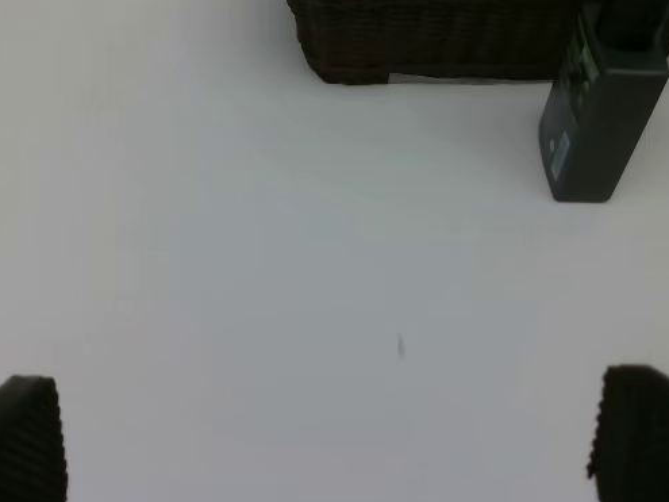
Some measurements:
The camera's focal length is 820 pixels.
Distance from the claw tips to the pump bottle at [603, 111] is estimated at 340 mm.
